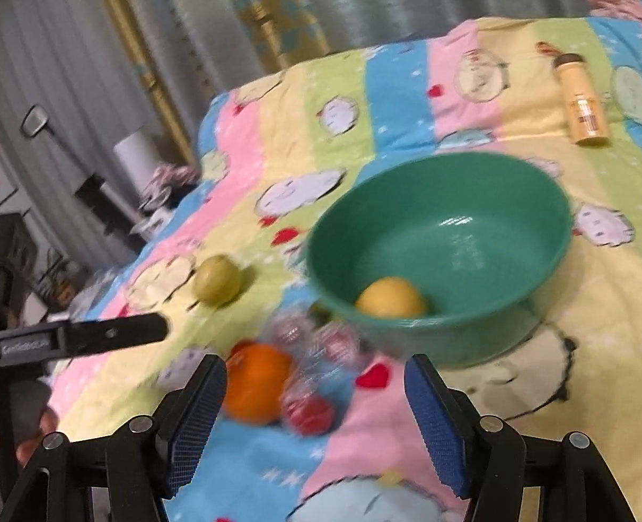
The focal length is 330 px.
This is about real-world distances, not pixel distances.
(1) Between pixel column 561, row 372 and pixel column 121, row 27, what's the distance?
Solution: 160.3 cm
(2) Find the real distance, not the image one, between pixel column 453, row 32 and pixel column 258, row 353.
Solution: 57.6 cm
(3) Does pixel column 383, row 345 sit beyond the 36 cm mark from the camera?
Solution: no
